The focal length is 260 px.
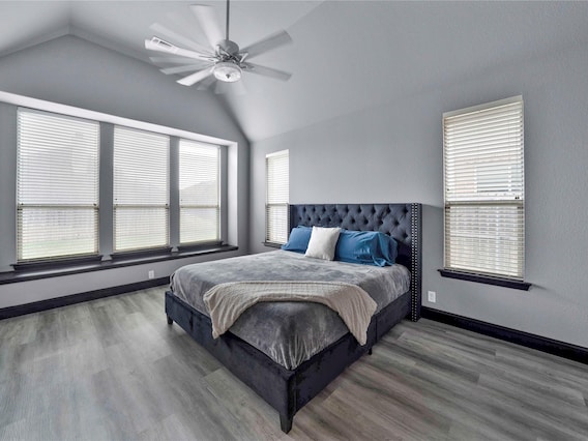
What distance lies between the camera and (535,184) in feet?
8.09

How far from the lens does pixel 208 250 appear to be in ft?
16.4

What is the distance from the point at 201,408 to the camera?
169cm

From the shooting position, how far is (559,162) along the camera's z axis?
2.36 m

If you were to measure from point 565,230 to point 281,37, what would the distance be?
9.53ft

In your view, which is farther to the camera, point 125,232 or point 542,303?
point 125,232

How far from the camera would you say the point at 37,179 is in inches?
136

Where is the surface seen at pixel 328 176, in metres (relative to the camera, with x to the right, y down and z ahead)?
(0.53, -0.68, 4.09)

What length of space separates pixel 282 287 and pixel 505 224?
90.9 inches

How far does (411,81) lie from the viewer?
3.03m

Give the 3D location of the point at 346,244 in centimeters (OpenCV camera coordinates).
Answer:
(63, 30, 325)

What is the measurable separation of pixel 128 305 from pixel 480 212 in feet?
14.2

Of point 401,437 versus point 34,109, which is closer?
point 401,437

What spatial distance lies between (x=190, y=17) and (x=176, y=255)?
3.39 meters

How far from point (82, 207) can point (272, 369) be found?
383 centimetres

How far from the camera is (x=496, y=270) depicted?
8.91 ft

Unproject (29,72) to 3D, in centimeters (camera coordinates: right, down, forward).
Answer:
(-315, -175, 308)

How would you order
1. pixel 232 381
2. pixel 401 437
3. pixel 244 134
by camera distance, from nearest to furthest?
pixel 401 437 < pixel 232 381 < pixel 244 134

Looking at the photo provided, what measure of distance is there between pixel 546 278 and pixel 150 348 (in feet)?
12.0

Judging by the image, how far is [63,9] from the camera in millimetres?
2861

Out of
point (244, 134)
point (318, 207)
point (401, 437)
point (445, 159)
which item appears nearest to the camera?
point (401, 437)

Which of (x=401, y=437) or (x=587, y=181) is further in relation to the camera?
(x=587, y=181)

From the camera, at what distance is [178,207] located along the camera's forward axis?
15.8 ft
